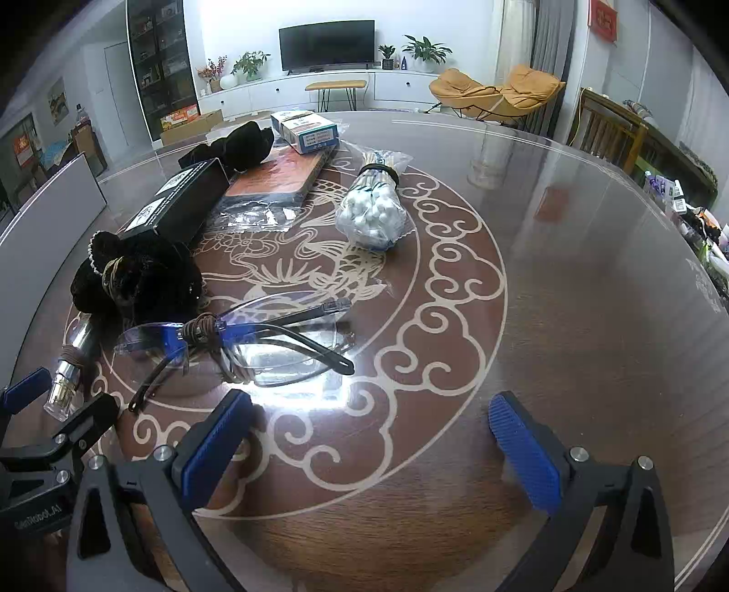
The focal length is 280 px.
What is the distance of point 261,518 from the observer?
83 millimetres

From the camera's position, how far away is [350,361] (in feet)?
0.412

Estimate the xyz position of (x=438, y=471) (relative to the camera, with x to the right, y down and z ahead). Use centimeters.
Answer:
(2.7, 6.3, 9.6)

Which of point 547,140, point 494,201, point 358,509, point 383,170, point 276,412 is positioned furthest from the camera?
point 547,140

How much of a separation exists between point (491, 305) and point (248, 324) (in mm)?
126

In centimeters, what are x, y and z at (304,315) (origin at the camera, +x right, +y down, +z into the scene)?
(-3.1, 0.1, 13.4)

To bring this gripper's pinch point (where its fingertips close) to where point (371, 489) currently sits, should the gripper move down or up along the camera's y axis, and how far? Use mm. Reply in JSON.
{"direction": "down", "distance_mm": 31}

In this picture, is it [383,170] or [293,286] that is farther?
[383,170]

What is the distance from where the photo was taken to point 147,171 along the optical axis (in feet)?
1.001

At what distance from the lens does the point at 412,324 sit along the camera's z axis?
0.450 ft

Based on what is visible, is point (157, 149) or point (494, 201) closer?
point (494, 201)

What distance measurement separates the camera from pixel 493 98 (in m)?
1.162

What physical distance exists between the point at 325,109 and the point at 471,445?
109.80 inches

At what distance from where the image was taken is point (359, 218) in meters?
0.149

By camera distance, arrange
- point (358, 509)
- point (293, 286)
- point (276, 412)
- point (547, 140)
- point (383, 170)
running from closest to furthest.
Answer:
point (358, 509)
point (276, 412)
point (293, 286)
point (383, 170)
point (547, 140)

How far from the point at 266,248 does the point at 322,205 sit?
0.058 meters

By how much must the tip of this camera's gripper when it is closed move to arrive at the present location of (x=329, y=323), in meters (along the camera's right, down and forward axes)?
(-0.020, -0.031, 0.008)

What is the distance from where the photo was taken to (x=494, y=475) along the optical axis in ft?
0.305

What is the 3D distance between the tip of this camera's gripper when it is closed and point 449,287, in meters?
0.070

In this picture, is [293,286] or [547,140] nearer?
[293,286]

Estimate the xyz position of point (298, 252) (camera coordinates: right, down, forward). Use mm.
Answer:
(-43, -37, 168)

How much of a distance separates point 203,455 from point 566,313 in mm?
191

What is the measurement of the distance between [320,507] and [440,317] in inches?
4.12

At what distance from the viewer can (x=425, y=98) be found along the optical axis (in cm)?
199.3

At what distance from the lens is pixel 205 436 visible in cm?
7.3

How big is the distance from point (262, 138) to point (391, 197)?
161 mm

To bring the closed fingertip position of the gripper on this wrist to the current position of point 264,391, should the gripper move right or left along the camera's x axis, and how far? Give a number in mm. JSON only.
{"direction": "left", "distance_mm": 47}
